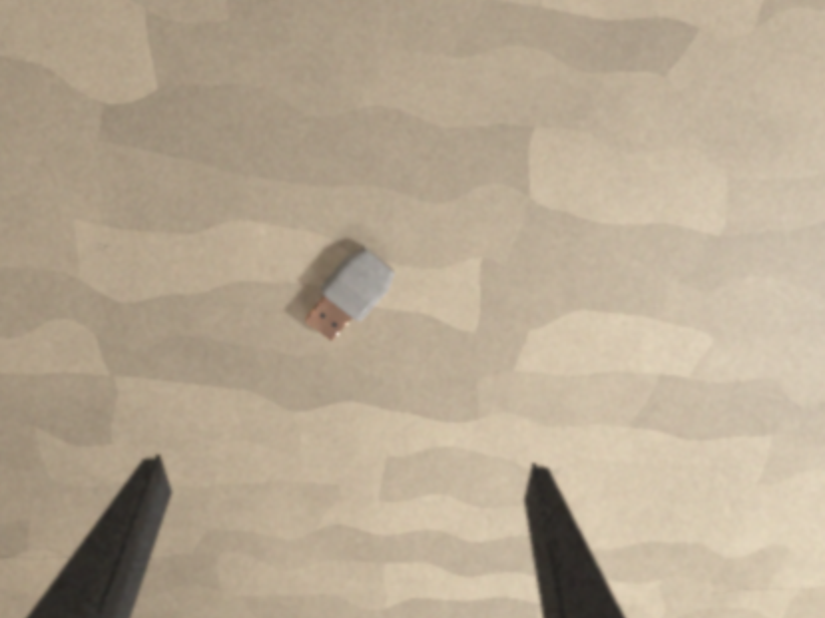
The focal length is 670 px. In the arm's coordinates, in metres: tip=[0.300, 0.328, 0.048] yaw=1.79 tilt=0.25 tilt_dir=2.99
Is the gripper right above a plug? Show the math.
Plug: pixel (351, 292)
Spot straight below the gripper: (341, 303)
Gap right in the picture ≈ 0.004 m
Gap up in the picture ≈ 0.004 m
Picture right, in the arm's axes = (cos(yaw), sin(yaw)) = (cos(1.79), sin(1.79)) = (-0.217, 0.976)
Picture up, in the arm's axes = (-sin(yaw), cos(yaw)) = (-0.976, -0.217)
Move = gap right × picture right + gap up × picture up = 0.004 × (-0.217, 0.976) + 0.004 × (-0.976, -0.217) = (-0.005, 0.003) m
Goal = tip + move = (0.300, 0.328) + (-0.005, 0.003) = (0.295, 0.331) m
Length of the move = √((-0.005)² + 0.003²) = 0.006 m
Lined up (within 0.02 m)? 0.006 < 0.02, so yes
